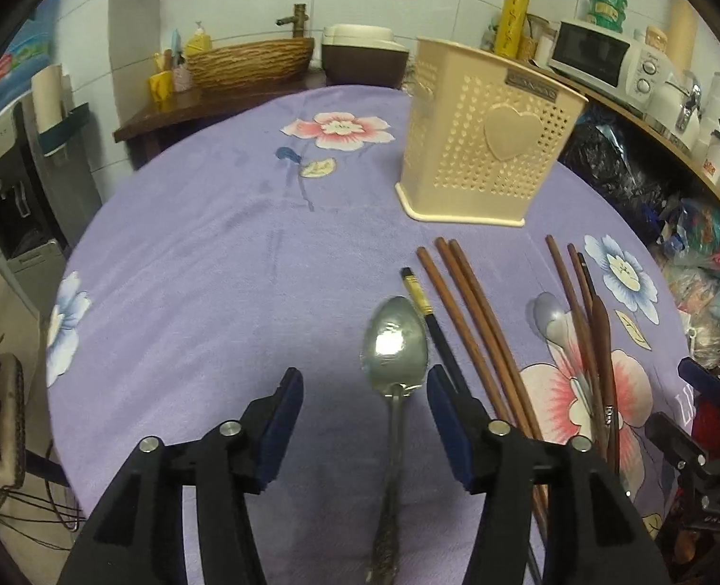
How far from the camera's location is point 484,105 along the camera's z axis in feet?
0.53

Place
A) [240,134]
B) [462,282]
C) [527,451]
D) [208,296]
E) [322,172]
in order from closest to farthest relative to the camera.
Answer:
[527,451]
[208,296]
[462,282]
[322,172]
[240,134]

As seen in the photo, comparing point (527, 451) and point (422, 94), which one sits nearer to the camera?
point (527, 451)

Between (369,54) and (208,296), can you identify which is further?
(369,54)

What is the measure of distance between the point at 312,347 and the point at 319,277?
52 mm

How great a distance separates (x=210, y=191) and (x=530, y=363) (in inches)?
12.24

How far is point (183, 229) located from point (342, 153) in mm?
197

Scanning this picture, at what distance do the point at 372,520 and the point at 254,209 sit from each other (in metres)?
0.24

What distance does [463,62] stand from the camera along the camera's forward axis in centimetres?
13.5

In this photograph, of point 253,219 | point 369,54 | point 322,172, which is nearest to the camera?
point 253,219

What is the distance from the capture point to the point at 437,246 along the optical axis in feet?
0.73

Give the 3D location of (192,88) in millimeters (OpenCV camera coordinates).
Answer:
(-572, -697, 689)

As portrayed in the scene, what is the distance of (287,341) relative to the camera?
0.529 ft

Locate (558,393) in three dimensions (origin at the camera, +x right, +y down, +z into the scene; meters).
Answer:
(0.131, 0.066, 0.152)

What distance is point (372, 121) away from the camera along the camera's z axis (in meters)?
0.40

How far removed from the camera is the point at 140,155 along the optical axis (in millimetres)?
603

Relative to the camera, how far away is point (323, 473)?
119 millimetres

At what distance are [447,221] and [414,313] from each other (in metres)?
0.12

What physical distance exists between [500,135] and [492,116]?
1.8 centimetres

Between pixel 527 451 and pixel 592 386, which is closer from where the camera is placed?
pixel 527 451

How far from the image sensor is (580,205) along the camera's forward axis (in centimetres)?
32.6

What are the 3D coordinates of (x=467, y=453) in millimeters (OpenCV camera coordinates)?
(30, 45, 69)

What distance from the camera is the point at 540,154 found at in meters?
0.20
